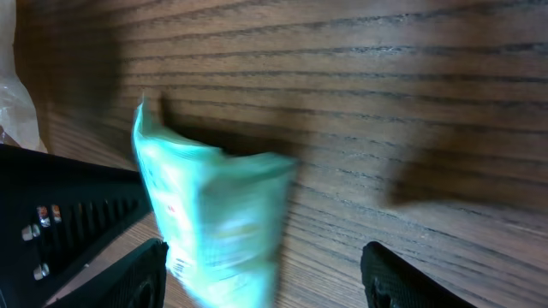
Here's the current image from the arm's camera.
(1) how much left or right till im lined up with the green packet
(in mm)
Solution: Left: 22 mm
(2) In the gripper frame, how far must I translate up or down so I'm aligned with the green packet, in mm?
Solution: Up: 9 mm
(3) Along the approach direction, how far is the green packet past the fingertips, in mm?
Solution: 25 mm
